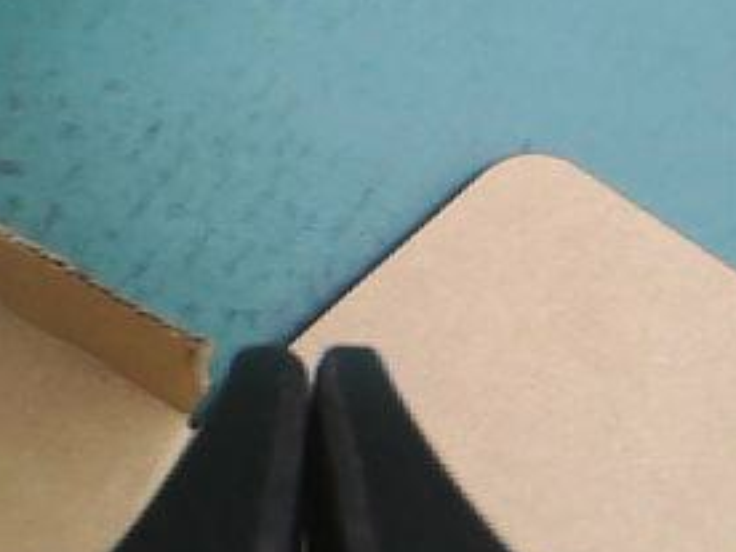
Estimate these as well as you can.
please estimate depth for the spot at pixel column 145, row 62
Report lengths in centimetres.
approx. 29.1 cm
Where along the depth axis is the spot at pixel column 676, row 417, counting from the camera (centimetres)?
approx. 31.7 cm
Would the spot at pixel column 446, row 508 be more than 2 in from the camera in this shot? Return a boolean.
true
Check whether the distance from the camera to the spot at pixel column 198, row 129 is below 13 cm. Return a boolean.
false
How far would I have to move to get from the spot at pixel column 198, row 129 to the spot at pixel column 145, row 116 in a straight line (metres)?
approx. 0.012 m
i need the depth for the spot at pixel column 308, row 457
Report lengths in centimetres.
approx. 10.1 cm
